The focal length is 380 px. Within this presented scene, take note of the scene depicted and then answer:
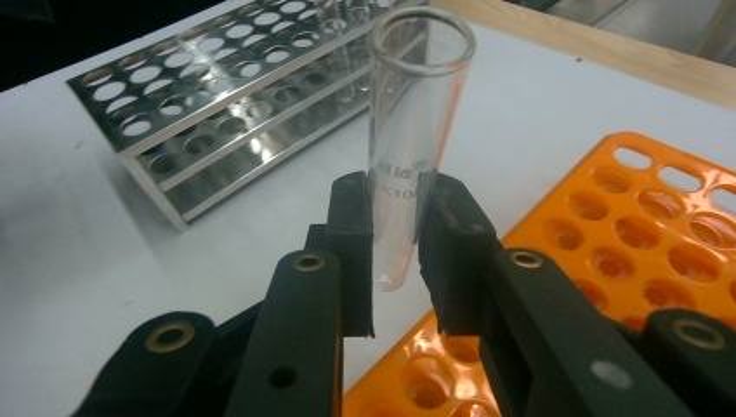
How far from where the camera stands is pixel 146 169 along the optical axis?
8.41 inches

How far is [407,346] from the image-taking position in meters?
0.143

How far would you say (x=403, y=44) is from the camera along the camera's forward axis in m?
0.070

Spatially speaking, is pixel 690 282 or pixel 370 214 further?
pixel 690 282

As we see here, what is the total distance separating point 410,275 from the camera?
0.707 feet

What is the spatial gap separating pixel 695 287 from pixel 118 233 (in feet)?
1.040

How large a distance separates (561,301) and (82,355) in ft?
0.800

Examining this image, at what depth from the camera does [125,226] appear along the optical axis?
25.8 cm

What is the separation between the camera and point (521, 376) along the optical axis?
68 millimetres

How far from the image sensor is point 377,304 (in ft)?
0.679

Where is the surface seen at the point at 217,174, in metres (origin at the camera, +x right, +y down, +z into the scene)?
(-0.098, -0.022, 0.248)

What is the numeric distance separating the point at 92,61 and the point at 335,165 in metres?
0.333

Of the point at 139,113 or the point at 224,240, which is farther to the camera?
the point at 224,240

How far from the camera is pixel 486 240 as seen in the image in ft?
0.253

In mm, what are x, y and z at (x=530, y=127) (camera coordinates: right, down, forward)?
(123, -61, 285)

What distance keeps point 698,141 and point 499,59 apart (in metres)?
0.165

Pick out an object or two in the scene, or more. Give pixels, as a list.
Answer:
- clear glass tube (408, 141)

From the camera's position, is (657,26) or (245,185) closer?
(245,185)
